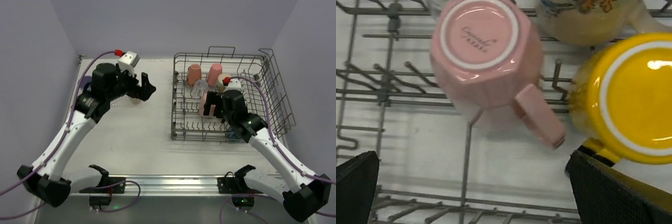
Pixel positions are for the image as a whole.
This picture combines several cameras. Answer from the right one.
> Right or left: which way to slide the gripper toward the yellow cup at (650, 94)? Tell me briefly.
Looks like right.
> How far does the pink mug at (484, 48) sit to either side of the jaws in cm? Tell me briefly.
Close to 0.7 cm to the right.
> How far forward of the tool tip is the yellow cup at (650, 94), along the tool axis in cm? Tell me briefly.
5.3 cm.
